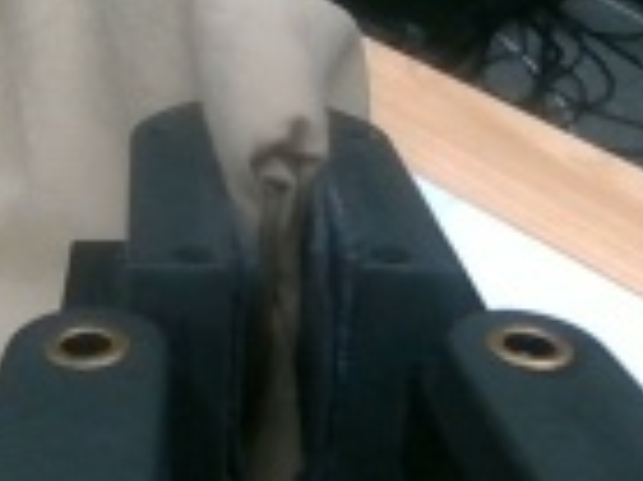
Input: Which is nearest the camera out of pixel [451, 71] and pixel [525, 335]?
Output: pixel [525, 335]
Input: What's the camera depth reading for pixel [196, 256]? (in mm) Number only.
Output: 81
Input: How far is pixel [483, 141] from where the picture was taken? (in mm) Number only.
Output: 458
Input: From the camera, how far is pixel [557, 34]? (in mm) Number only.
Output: 1839
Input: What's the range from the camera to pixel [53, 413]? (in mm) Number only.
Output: 65
